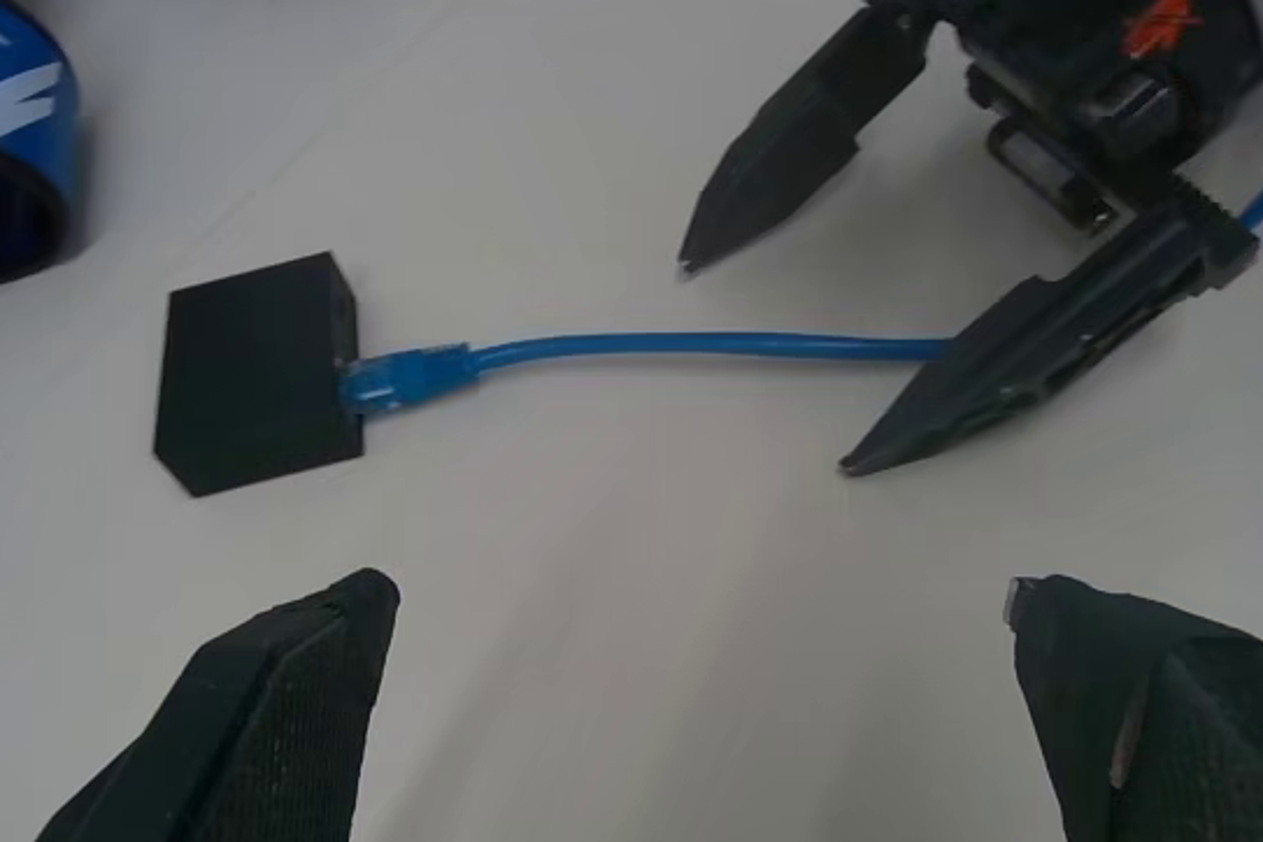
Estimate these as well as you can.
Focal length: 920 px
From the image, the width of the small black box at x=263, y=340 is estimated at 2 inches.
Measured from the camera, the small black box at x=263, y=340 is 9 inches away.
